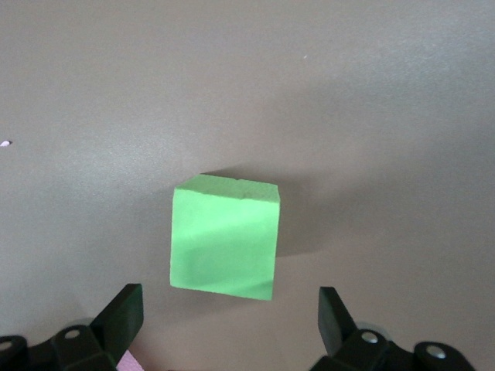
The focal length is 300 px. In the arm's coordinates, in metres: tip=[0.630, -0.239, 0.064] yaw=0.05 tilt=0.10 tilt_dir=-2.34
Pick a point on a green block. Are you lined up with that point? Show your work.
Green block: pixel (224, 246)
Going straight down, the gripper lands at: (233, 292)
Error right in the picture: about -0.005 m
Error up in the picture: about 0.028 m
Picture right, in the arm's axes = (cos(yaw), sin(yaw)) = (cos(0.05), sin(0.05)) = (0.999, 0.050)
Picture up, in the arm's axes = (-sin(yaw), cos(yaw)) = (-0.050, 0.999)
Move = error right * picture right + error up * picture up = -0.005 * (0.999, 0.050) + 0.028 * (-0.050, 0.999) = (-0.006, 0.028) m
Goal = tip + move = (0.630, -0.239) + (-0.006, 0.028) = (0.624, -0.211) m
Length of the move = sqrt((-0.006)^2 + 0.028^2) = 0.029 m
Lined up (within 0.02 m)? 0.029 >= 0.02, so no
